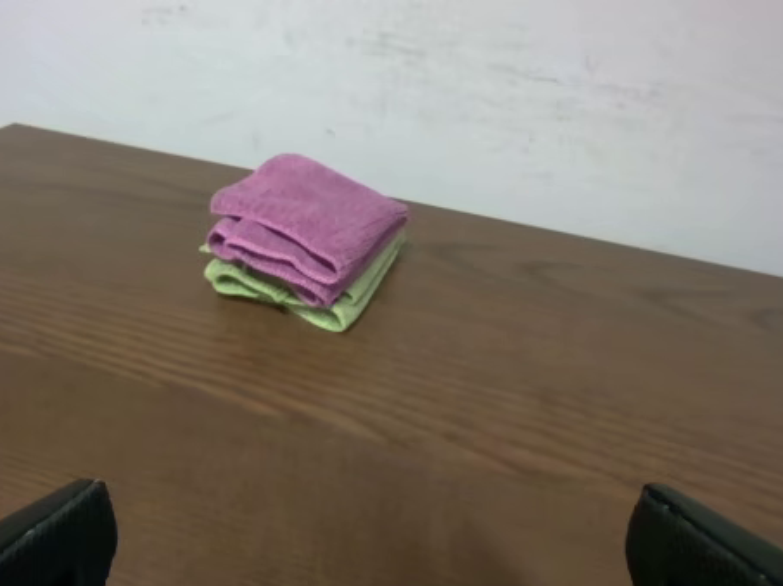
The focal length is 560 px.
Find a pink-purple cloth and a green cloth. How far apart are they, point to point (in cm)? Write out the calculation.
Pink-purple cloth: at (306, 225), depth ≈ 38.6 cm
Green cloth: at (237, 282), depth ≈ 41.3 cm
Difference across the image ≈ 6.6 cm
Depth difference = 41.3 − 38.6 = 2.7 cm
Straight-line distance = √(difference across the image² + depth difference²) = √(6.6² + 2.7²) = 7.1 cm
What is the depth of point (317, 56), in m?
0.596
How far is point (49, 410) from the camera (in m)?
0.312
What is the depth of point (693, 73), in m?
0.528
